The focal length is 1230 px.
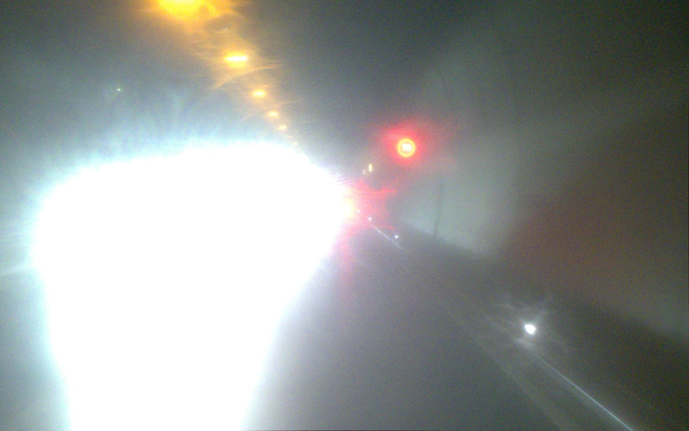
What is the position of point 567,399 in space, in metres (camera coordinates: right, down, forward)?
(1.61, 1.33, 8.79)

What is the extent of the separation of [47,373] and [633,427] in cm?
398

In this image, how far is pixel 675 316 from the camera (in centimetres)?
1086

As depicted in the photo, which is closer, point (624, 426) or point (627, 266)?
point (624, 426)

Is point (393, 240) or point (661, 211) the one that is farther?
point (393, 240)

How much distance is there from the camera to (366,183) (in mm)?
34931

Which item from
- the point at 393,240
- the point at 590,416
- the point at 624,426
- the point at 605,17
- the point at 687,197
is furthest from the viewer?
the point at 393,240

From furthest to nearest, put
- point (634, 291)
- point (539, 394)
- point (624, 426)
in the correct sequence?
point (634, 291), point (539, 394), point (624, 426)

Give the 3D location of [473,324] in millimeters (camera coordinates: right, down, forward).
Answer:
(1479, 1271, 13843)

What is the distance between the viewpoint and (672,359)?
994 centimetres

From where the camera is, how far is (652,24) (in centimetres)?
1214

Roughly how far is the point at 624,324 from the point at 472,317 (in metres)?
2.36

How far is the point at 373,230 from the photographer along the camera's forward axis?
1372 inches

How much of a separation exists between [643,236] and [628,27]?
223 centimetres

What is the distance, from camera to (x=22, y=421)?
26.5ft

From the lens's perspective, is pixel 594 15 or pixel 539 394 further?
pixel 594 15

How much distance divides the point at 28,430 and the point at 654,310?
657 cm

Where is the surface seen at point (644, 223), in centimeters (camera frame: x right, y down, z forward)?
(316, 13, 1286)

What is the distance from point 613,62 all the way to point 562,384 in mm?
5780

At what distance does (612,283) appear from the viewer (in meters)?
13.9

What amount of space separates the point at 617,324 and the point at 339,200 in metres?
22.5

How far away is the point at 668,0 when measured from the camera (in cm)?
1151

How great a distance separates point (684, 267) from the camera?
1104 cm
